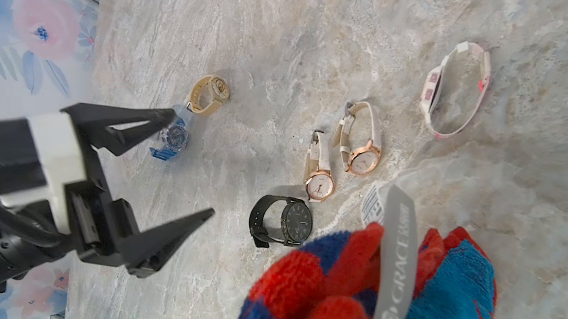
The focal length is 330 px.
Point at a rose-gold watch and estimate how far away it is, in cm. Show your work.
Location: (360, 159)
Endpoints: (355, 102), (357, 174)
Span in the image = sqrt((357 - 355)**2 + (174 - 102)**2) = 72 px
Real span ~ 7.2 cm
Depth = focal length * real span / span in the image = 330 * 7.2 / 72 = 33.0 cm
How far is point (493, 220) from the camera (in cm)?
25.7
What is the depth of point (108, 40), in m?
0.72
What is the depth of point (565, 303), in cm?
22.6
